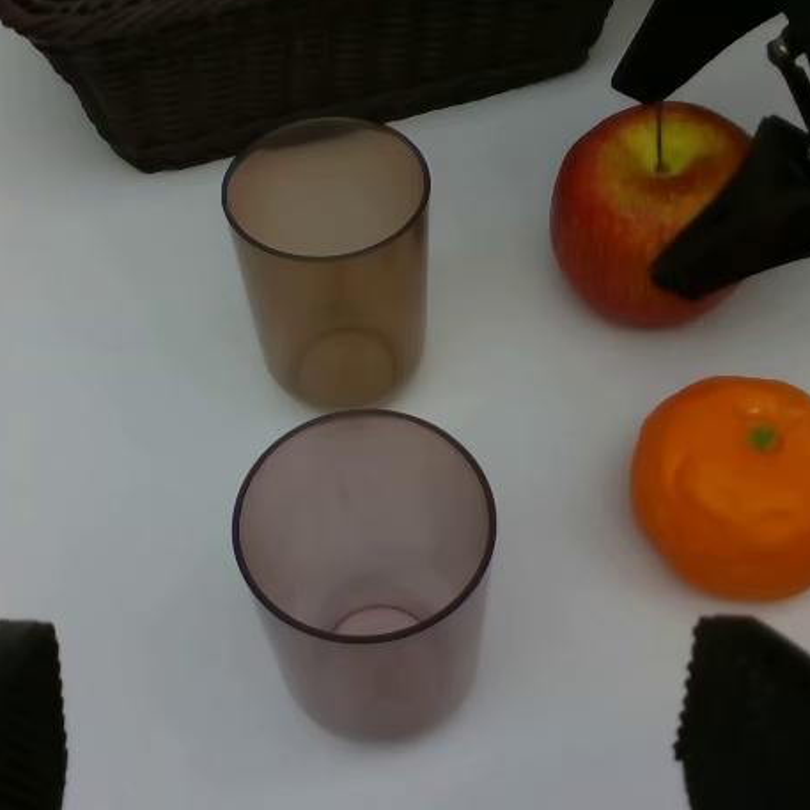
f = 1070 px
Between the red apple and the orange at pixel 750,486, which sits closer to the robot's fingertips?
orange
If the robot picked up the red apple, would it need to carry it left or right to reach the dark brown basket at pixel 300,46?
left
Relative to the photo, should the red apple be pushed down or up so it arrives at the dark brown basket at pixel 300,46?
up
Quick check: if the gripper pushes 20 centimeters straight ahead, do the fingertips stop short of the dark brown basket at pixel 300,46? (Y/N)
Y
